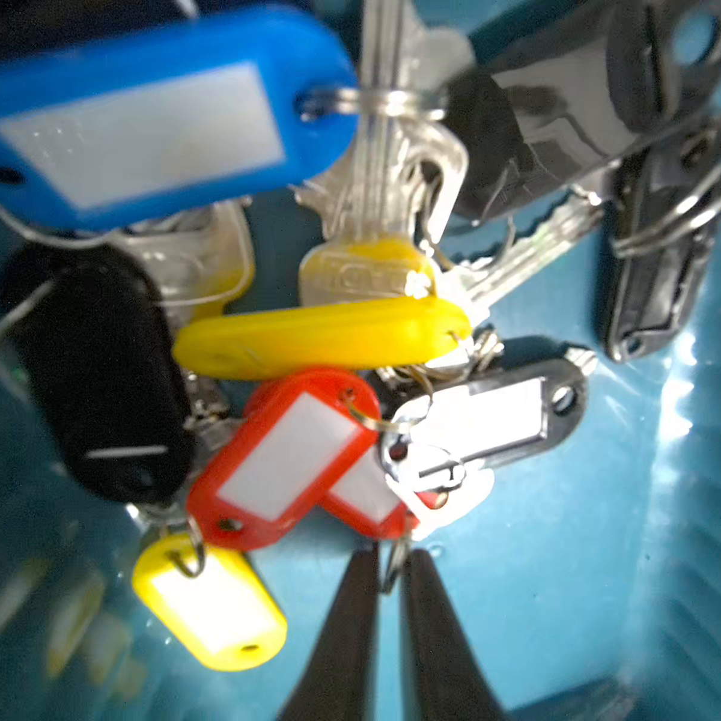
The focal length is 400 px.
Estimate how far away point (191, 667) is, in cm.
10.2
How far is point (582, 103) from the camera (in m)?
0.061
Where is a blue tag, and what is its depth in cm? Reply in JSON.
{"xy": [106, 133], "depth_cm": 4.7}
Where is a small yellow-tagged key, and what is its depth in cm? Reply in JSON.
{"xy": [218, 609], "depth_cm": 9.0}
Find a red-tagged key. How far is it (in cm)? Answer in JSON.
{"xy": [298, 444], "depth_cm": 7.5}
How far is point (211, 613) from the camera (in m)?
0.090
